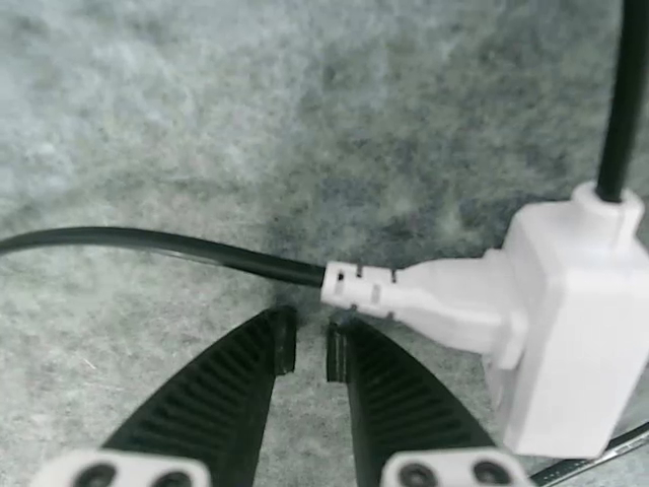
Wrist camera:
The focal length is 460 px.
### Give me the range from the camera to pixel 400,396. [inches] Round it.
around 4 inches

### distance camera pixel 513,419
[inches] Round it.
around 4 inches

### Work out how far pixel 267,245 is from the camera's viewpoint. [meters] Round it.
around 0.11 meters

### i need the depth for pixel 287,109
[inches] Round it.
around 3 inches

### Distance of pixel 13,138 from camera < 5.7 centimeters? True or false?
false

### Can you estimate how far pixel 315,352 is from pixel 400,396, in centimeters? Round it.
around 4 centimeters

